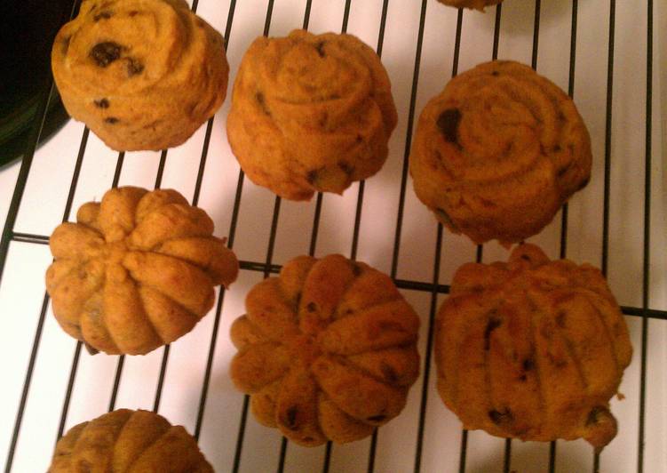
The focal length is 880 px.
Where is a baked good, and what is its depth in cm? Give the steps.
Pixel: (532, 349)
Edge pixels: (452, 285), (615, 420)
Span in the image = √((615 - 452)² + (420 - 285)²) = 212 px
Real span ≈ 7.2 cm
Depth = focal length × real span / span in the image = 880 × 7.2 / 212 = 29.9 cm
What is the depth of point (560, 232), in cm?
37.9
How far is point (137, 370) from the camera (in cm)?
38.3
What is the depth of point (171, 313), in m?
0.321
